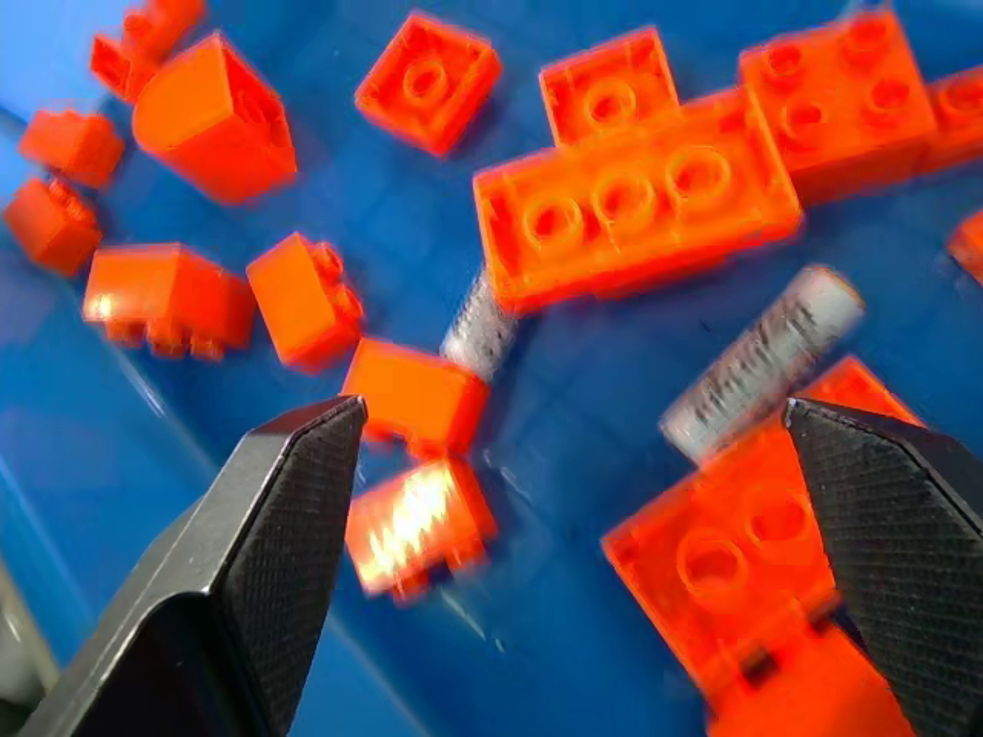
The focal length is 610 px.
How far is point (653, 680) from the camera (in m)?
0.125
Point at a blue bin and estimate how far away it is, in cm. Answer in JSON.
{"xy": [533, 644], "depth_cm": 13.5}
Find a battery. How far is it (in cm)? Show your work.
Pixel: (817, 307)
Endpoints: (680, 451), (844, 281)
Size in pixels = sqrt((844 - 680)^2 + (451 - 281)^2) = 236 px
Real size ≈ 4.9 cm
Depth = focal length * real size / size in pixels = 610 * 4.9 / 236 = 12.7 cm
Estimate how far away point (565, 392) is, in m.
0.151
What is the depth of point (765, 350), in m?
0.125
